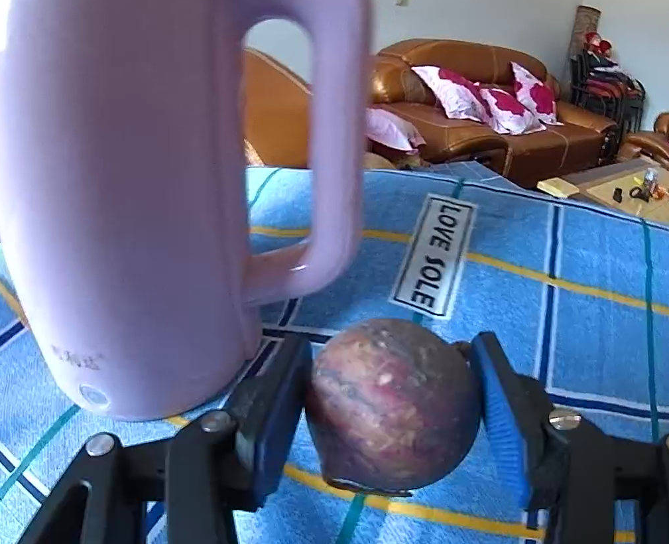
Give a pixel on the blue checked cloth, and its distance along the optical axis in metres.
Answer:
(601, 337), 0.206 metres

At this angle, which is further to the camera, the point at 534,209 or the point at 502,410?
the point at 534,209

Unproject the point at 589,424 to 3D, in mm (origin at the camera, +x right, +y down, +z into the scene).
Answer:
(53, 34, 70)

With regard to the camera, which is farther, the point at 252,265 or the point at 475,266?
the point at 475,266

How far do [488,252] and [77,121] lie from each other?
0.769 feet

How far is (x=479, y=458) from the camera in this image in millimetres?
167

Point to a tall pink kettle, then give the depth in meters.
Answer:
(136, 171), 0.129 meters

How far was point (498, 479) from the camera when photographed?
0.515 feet

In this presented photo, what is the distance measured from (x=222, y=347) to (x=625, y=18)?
15.121ft

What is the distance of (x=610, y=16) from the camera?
280.2 cm

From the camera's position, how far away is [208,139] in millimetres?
146

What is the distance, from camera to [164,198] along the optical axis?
0.467 ft

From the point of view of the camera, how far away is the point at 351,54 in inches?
5.22

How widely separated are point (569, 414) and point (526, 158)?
2.20 meters

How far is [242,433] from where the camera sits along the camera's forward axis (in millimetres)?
80

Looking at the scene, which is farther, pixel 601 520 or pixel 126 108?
pixel 126 108

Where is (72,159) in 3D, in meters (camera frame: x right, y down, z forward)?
(-0.090, -0.035, 0.113)

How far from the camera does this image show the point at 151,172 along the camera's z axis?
134 millimetres

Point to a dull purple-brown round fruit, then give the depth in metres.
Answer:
[395, 407], 0.089 metres

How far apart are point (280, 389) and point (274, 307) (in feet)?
0.53
